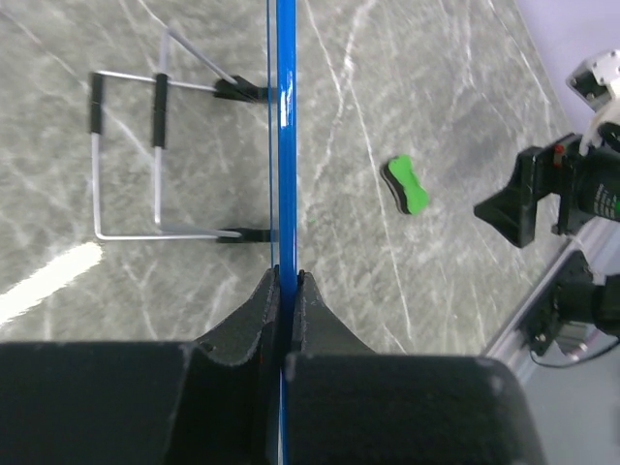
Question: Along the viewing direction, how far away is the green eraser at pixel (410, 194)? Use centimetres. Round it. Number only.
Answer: 47

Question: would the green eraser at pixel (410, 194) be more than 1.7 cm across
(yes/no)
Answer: yes

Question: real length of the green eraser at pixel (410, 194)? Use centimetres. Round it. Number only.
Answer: 7

